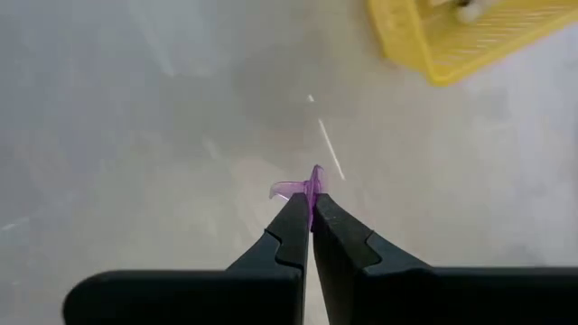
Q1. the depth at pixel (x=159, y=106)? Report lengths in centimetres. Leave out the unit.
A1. 17.4

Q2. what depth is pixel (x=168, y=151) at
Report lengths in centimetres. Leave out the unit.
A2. 18.1

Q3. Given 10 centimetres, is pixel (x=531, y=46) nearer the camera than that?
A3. No

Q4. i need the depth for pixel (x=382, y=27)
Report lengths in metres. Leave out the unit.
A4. 0.172

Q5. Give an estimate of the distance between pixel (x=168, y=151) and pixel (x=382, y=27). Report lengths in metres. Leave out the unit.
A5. 0.148

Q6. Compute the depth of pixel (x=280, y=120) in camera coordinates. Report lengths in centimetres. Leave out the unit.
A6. 18.8

